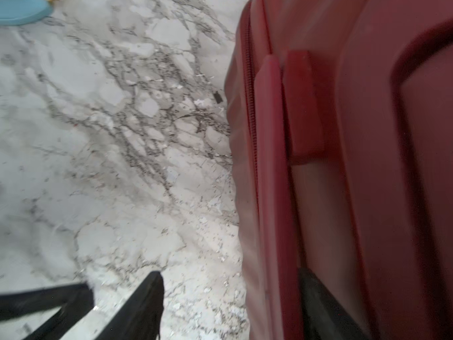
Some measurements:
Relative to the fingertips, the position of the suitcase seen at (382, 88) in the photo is higher.
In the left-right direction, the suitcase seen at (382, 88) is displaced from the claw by 5.3 centimetres right.
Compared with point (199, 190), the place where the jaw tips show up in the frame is lower.
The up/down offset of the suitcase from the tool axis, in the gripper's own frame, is 7.4 centimetres up.
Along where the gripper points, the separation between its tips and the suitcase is 1.4 centimetres.
